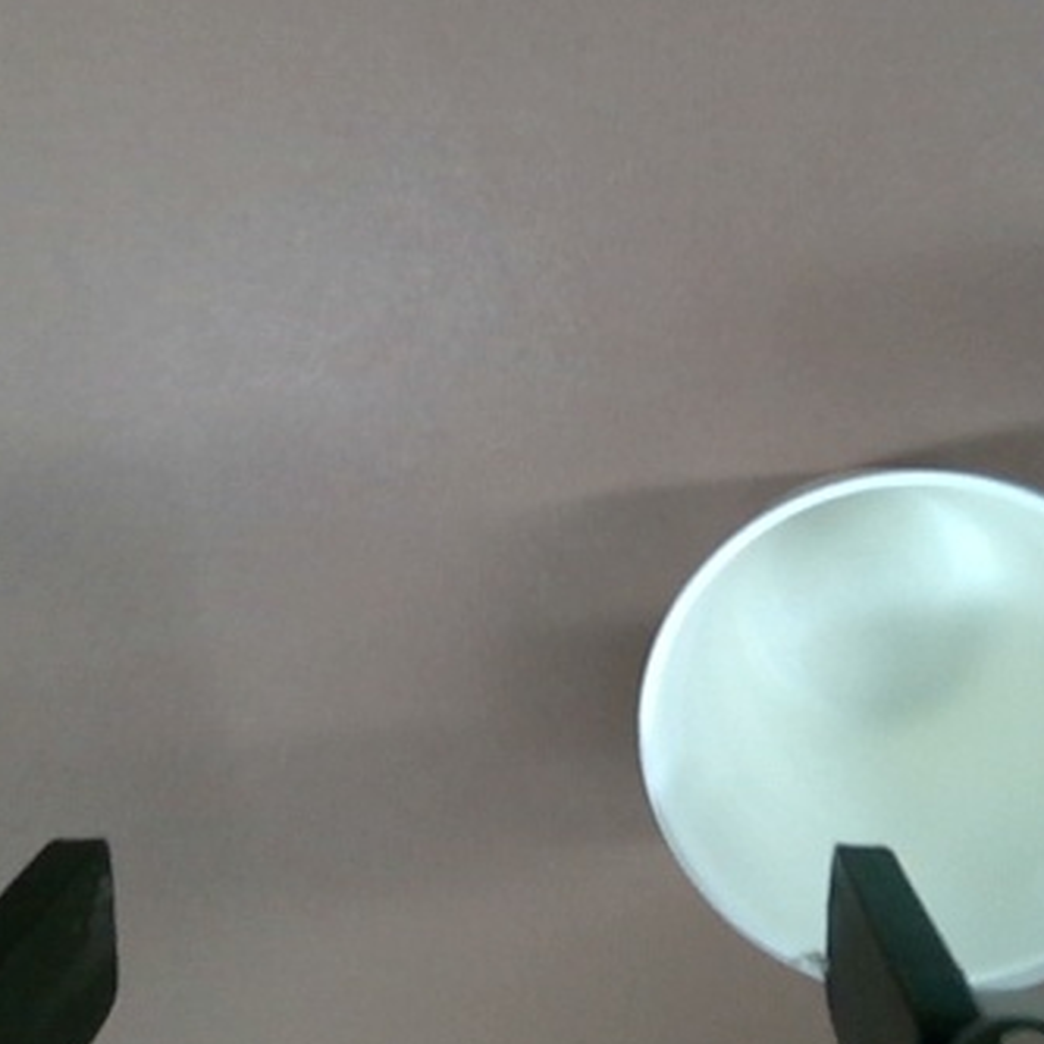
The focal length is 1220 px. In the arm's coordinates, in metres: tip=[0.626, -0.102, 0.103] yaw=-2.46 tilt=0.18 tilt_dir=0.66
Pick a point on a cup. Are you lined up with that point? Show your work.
Cup: pixel (926, 725)
Spot straight below the gripper: (585, 690)
Offset right in the picture ≈ 0.071 m
Offset up in the picture ≈ -0.002 m
Picture right, in the arm's axes = (cos(yaw), sin(yaw)) = (cos(-2.46), sin(-2.46)) = (-0.777, -0.630)
Picture up, in the arm's axes = (-sin(yaw), cos(yaw)) = (0.630, -0.777)
Move = offset right × picture right + offset up × picture up = 0.071 × (-0.777, -0.630) + (-0.002) × (0.630, -0.777) = (-0.056, -0.043) m
Goal = tip + move = (0.626, -0.102) + (-0.056, -0.043) = (0.570, -0.145) m
Length of the move = √((-0.056)² + (-0.043)²) = 0.071 m
Lined up (within 0.02 m)? 0.071 ≥ 0.02, so no
